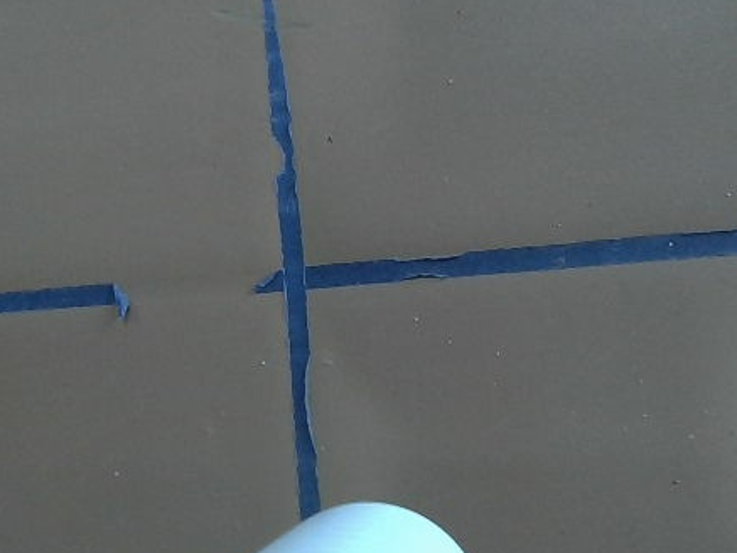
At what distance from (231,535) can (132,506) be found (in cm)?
5.2

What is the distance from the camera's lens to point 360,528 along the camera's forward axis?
151mm

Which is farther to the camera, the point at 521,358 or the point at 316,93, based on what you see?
the point at 316,93

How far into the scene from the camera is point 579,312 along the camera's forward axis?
11.88 inches

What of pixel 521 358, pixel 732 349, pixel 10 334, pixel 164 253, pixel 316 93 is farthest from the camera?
pixel 10 334

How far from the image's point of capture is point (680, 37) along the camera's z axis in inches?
11.37

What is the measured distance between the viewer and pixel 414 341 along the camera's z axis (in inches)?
12.73

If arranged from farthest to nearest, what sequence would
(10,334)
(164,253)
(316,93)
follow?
(10,334), (164,253), (316,93)

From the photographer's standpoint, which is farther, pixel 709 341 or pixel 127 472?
pixel 127 472

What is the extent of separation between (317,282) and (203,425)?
3.36 inches

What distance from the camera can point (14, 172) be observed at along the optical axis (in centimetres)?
38.5

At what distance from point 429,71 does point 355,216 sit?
2.63 inches

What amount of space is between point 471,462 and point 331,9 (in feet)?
0.650

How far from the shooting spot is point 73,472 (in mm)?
378

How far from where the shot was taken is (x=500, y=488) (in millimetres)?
312

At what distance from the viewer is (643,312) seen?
294mm

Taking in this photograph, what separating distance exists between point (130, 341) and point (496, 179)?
0.183 metres

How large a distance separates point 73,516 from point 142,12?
0.774 ft

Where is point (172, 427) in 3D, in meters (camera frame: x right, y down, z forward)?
(-0.089, 0.069, 0.360)

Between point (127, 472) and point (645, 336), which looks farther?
point (127, 472)

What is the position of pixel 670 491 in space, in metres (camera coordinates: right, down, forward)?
(0.117, 0.083, 0.291)

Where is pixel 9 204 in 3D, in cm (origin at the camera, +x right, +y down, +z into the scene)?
(-17.0, -3.4, 38.6)

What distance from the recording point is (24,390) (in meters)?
0.386
